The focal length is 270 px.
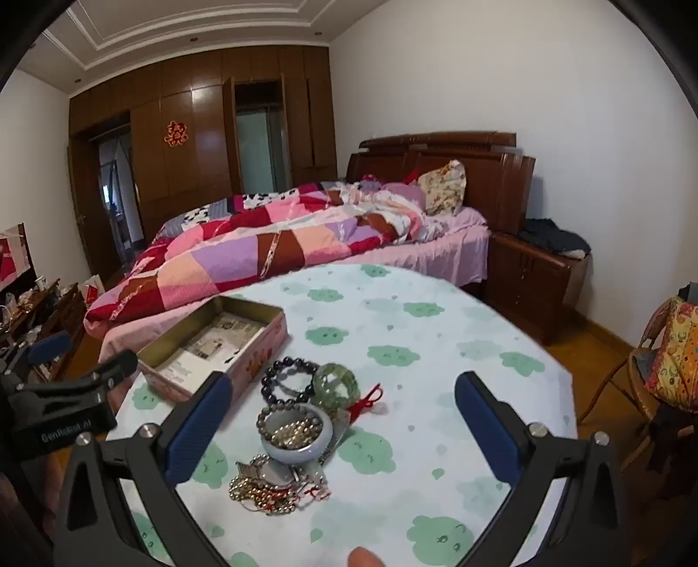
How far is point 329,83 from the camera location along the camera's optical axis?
9.167 ft

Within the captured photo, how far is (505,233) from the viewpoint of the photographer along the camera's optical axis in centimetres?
129.3

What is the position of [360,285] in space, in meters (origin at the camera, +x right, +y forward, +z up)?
(0.039, 0.525, 0.024)

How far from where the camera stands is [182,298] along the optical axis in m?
0.811

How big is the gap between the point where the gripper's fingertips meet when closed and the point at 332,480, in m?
0.148

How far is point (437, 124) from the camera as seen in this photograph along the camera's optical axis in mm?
1720

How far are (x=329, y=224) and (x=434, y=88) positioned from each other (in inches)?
64.86

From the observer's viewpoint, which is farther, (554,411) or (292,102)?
(292,102)

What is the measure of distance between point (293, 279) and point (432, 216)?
1.179 metres

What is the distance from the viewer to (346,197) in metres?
1.581

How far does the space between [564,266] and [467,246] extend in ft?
1.739

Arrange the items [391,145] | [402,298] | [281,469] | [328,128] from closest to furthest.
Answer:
[281,469]
[402,298]
[391,145]
[328,128]

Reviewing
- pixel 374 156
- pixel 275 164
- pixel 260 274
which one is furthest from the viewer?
pixel 275 164

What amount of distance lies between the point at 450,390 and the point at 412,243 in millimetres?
1024

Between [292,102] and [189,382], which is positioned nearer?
[189,382]

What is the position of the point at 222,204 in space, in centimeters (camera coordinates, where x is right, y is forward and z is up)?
(-95.0, 190.7, 75.1)

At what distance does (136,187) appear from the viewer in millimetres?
2317

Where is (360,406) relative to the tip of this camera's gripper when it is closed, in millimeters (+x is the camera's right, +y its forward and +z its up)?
(20, 142, -81)

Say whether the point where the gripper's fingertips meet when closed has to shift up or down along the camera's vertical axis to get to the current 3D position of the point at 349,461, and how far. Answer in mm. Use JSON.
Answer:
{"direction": "down", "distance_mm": 118}

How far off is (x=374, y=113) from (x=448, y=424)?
2.986 m

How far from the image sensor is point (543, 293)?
3.462 feet

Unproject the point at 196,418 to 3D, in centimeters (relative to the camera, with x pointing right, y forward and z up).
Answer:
(-4.8, 7.3, -4.0)

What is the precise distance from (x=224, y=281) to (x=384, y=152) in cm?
206.3

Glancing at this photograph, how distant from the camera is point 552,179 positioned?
108.4 centimetres

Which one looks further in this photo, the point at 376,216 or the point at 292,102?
the point at 292,102

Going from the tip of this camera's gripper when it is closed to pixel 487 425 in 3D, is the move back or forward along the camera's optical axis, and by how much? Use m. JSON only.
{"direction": "back", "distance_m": 0.057}

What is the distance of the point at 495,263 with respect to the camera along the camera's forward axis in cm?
131.0
